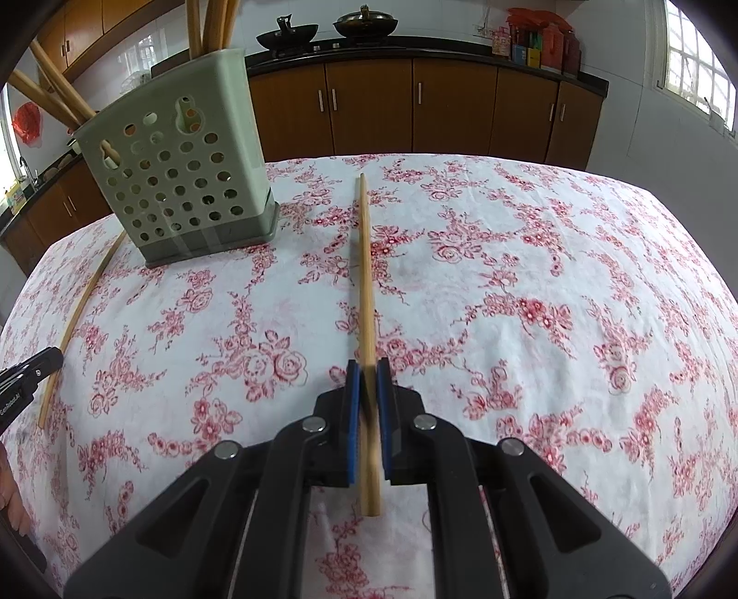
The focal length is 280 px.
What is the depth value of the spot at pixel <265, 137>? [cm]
The camera is 106.5 cm from the spot at pixel <265, 137>.
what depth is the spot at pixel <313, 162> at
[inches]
Roughly 10.9 in from the viewpoint.
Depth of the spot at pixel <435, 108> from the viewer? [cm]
Roughly 102.0 cm from the viewpoint.
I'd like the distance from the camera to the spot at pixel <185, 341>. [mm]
The camera is 139 mm from the spot at pixel <185, 341>.
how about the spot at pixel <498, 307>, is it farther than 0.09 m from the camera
yes
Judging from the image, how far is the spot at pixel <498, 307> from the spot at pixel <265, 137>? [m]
approx 1.293 m
